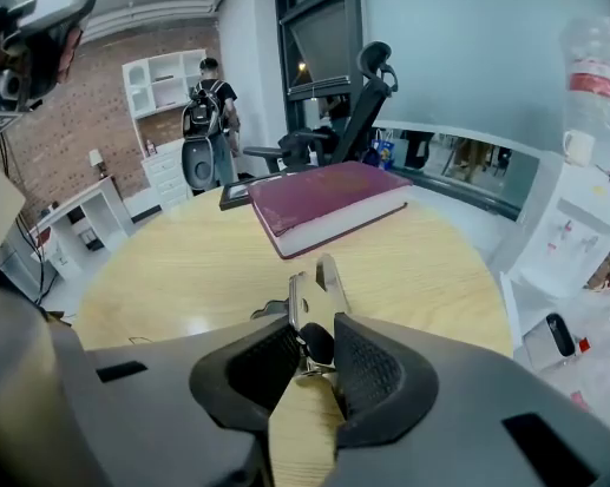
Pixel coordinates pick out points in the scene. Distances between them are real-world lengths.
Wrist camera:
As the crow flies, the spot at pixel [171, 149] to the spot at pixel [165, 192] is 46.2 centimetres.
As the crow flies, the spot at pixel [269, 186] to the spot at pixel [315, 105] is 182.9 centimetres.
As the crow flies, the spot at pixel [235, 296] to the spot at pixel [338, 241] is 13.3 centimetres.
In this image, the depth of the spot at pixel [235, 296] is roughly 17.5 centimetres.
The distance between the lens and the spot at pixel [165, 192] is 163.5 centimetres.
